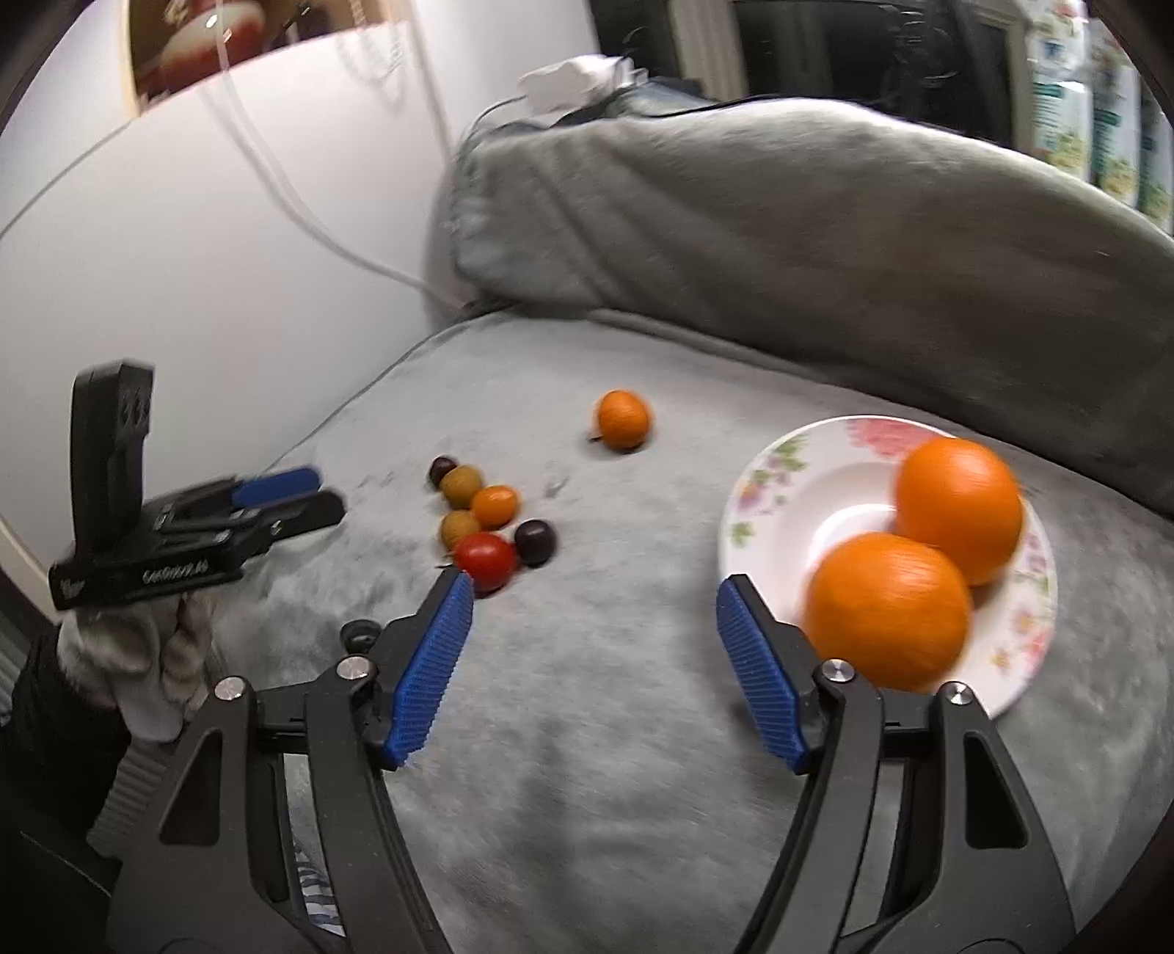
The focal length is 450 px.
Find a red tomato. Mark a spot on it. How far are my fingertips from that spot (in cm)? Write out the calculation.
Where the fingertips would meet: pixel (594, 587), depth ≈ 12.9 cm
Red tomato: pixel (486, 558), depth ≈ 21.8 cm
Forward = object depth − fingertip depth = 21.8 − 12.9 = 8.9 cm
Right of the fingertips ≈ -5.3 cm
Down from the fingertips ≈ 1.1 cm
Straight-line distance = √(forward² + right² + down²) = √(8.9² + (-5.3)² + 1.1²) = 10.4 cm
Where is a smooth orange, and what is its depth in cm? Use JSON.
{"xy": [886, 604], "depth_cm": 11.6}
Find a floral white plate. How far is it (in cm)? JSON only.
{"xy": [817, 488], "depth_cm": 21.9}
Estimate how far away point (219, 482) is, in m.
0.212
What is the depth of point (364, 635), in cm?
19.9
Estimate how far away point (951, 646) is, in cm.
10.4
